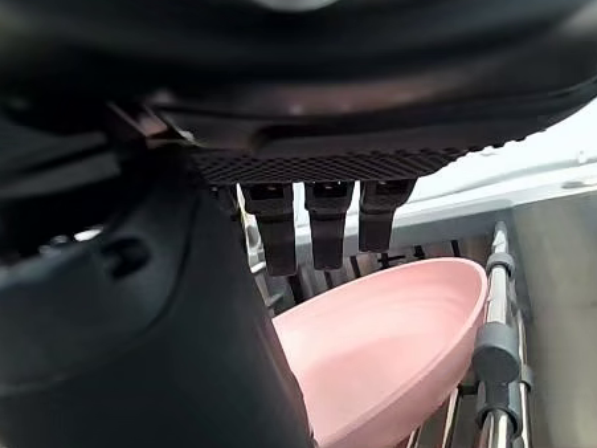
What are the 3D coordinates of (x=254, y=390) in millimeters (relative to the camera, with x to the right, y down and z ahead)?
(-7, 28, 71)

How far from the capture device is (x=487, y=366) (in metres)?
0.135

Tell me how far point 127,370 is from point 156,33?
4.3 cm

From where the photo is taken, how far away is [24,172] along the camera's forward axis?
5.6cm

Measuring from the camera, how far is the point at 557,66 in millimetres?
53

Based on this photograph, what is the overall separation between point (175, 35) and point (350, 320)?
26.7 centimetres

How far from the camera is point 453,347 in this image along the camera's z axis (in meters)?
0.149

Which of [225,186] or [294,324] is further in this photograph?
[294,324]

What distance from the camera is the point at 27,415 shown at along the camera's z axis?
0.186ft

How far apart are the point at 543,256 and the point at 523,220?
3.0cm

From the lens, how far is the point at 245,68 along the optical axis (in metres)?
0.050

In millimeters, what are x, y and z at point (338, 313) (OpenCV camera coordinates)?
(30, 67, 299)

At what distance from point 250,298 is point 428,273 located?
212mm

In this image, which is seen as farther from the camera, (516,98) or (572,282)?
(572,282)

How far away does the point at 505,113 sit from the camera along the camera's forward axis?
61 mm

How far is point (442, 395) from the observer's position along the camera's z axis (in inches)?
5.91

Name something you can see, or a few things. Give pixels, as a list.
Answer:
- plate (375, 354)

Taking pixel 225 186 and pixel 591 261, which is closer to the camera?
pixel 225 186
